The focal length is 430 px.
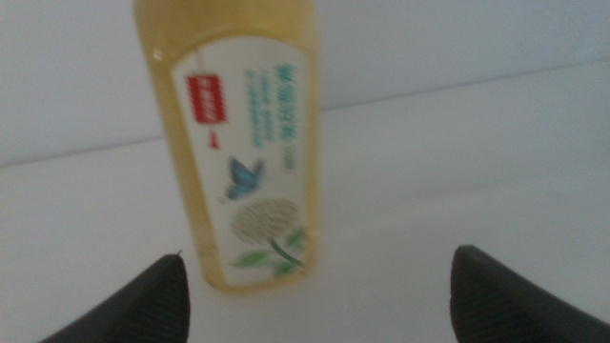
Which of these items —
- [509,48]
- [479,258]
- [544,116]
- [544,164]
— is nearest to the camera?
[479,258]

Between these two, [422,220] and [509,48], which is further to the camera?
[509,48]

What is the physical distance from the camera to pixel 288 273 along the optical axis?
0.219 metres

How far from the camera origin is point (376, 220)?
0.832 feet

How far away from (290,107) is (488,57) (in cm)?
28.6

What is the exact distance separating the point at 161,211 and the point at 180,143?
126mm

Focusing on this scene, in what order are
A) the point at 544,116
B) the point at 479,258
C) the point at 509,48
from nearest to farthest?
the point at 479,258
the point at 544,116
the point at 509,48

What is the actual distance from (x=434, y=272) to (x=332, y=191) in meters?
0.080

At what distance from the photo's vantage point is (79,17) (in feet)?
0.828

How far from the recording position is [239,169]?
156mm

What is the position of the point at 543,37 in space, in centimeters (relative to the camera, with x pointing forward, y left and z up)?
(37.6, -20.3, 11.8)

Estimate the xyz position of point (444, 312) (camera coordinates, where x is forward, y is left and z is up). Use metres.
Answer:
(0.209, -0.065, -0.067)

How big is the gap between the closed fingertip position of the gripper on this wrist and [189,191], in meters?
0.067

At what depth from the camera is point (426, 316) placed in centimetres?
20.7

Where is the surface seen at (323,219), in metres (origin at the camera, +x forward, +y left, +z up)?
(0.255, -0.008, -0.027)

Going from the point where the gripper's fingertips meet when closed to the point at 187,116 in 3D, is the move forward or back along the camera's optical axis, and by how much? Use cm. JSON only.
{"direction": "forward", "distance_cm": 2.0}

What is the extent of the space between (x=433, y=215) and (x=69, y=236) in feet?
0.689

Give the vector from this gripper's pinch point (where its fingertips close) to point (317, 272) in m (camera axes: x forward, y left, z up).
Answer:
(0.108, -0.001, -0.024)

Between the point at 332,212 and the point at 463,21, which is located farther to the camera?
the point at 463,21

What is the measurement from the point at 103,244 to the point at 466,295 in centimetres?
20.5

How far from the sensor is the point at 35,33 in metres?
0.250

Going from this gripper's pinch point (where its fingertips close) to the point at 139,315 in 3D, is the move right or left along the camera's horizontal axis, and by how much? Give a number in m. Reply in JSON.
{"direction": "left", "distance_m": 0.038}

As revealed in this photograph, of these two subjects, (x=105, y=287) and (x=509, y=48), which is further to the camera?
(x=509, y=48)

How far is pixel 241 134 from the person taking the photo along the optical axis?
14.6cm

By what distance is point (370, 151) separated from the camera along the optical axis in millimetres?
302

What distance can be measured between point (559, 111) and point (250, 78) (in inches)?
11.78

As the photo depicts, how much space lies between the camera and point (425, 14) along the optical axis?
1.059 ft
